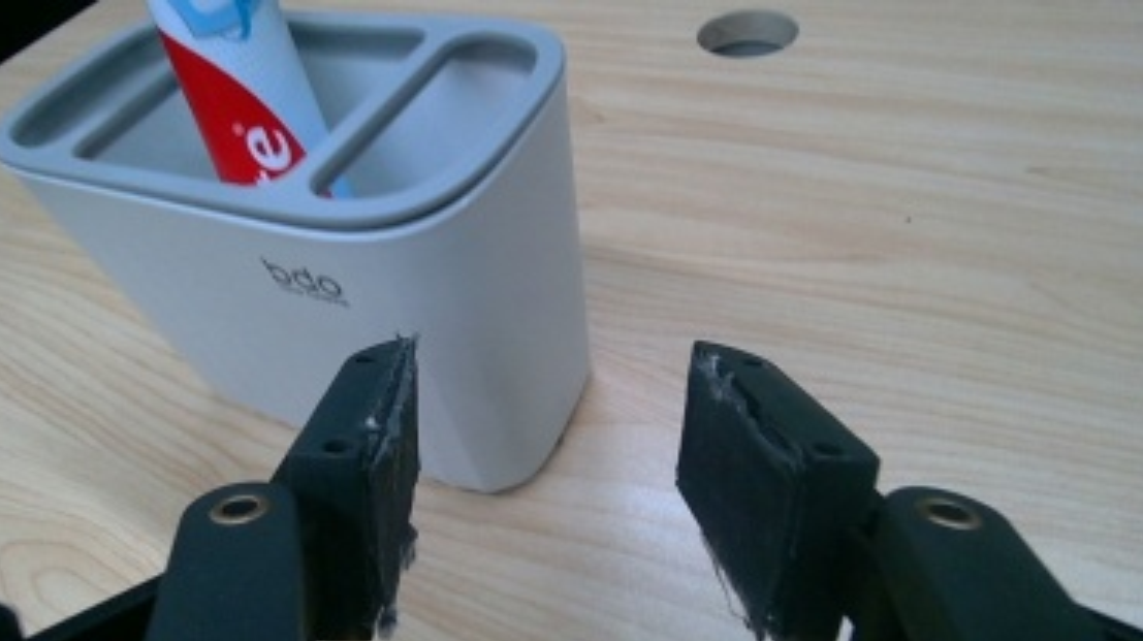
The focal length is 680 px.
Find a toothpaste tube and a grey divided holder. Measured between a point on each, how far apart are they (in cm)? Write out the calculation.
Toothpaste tube: at (227, 38), depth ≈ 15.7 cm
Grey divided holder: at (277, 274), depth ≈ 14.6 cm
Offset in the image plane ≈ 5.9 cm
Depth offset = 15.7 - 14.6 = 1.1 cm
Straight-line distance = √(offset in the image plane² + depth offset²) = √(5.9² + 1.1²) = 6.0 cm
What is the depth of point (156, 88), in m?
0.181
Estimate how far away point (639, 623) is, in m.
0.179
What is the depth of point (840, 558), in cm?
7.4
